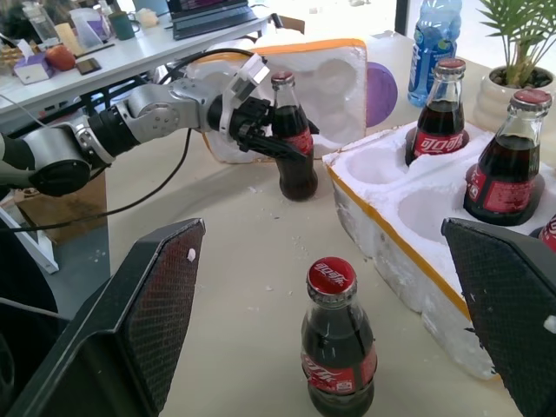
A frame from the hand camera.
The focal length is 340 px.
Q: What's the distance to point (361, 89) from the camera position in cm?
A: The range from the camera to point (361, 89) is 47.8 centimetres.
Q: What's the distance to point (522, 99) from the camera position in cm?
A: The range from the camera to point (522, 99) is 27.0 centimetres.
Q: What's the distance to point (236, 29) from the camera position in cm?
A: The range from the camera to point (236, 29) is 135.0 centimetres.
Q: What's the distance to point (163, 249) from the camera position in cm?
A: The range from the camera to point (163, 249) is 7.4 centimetres.
Q: What's the distance to point (473, 197) from the camera position in cm?
A: The range from the camera to point (473, 197) is 32.7 centimetres.
Q: What's the distance to point (333, 95) from the camera position in cm?
A: The range from the camera to point (333, 95) is 48.0 centimetres.
Q: Give me the depth of point (39, 55). (Unit: cm)
A: Point (39, 55) is at a depth of 128.5 centimetres.
